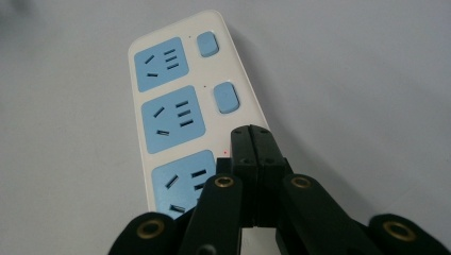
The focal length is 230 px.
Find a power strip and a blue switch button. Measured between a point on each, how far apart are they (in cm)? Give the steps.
Power strip: pixel (195, 98), depth ≈ 13.0 cm
Blue switch button: pixel (226, 98), depth ≈ 12.4 cm
Offset in the image plane ≈ 1.7 cm
Depth offset = 13.0 - 12.4 = 0.6 cm
Distance = √(offset in the image plane² + depth offset²) = √(1.7² + 0.6²) = 1.8 cm
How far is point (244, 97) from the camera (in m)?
0.123
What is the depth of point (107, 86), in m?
0.191
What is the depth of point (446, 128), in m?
0.122
